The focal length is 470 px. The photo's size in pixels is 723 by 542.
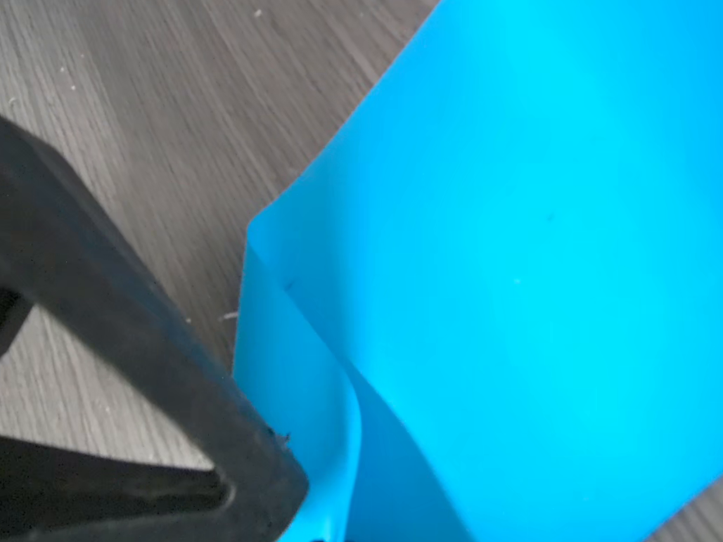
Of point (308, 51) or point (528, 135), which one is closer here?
point (528, 135)

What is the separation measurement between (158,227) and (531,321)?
0.10 metres

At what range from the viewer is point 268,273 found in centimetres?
11.5

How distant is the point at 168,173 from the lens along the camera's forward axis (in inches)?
5.37

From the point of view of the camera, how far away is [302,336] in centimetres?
10.7

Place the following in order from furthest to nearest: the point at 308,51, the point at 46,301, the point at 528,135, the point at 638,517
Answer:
the point at 308,51 → the point at 528,135 → the point at 638,517 → the point at 46,301

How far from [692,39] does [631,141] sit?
0.067ft

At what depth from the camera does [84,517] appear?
0.07 meters

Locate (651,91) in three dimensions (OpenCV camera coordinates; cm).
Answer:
(5.4, -3.1, 9.1)

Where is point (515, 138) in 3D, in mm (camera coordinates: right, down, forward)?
(31, -25, 99)

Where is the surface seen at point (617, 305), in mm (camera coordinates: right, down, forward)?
(45, 6, 85)

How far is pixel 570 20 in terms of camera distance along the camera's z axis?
0.330 feet

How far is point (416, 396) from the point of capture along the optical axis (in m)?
0.10

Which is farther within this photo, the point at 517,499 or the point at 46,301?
the point at 517,499

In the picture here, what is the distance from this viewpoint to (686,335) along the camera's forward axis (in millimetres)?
81

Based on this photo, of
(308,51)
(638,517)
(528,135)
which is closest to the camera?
(638,517)

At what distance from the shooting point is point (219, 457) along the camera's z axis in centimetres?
7.7

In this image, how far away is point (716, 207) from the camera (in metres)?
0.08

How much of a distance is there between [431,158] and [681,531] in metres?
0.08

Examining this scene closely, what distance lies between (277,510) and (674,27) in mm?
113

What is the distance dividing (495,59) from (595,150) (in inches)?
1.14

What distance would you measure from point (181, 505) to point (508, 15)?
0.370 feet

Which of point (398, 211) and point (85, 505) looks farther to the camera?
point (398, 211)
